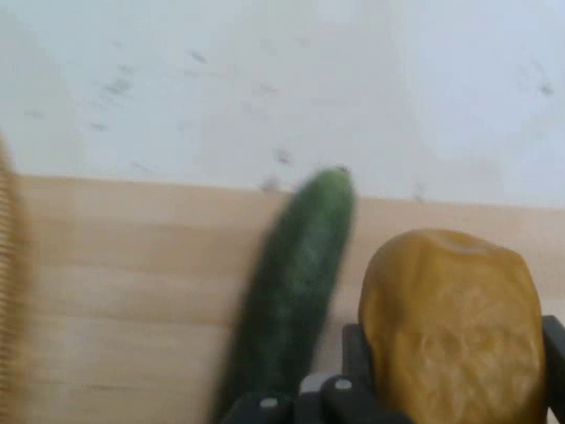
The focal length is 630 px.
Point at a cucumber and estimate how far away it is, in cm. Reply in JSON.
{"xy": [295, 282], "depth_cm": 28.3}
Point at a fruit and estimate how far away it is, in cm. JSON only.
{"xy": [455, 334], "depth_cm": 15.9}
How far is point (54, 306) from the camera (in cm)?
32.2
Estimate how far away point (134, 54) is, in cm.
38.0
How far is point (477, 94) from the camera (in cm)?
37.3
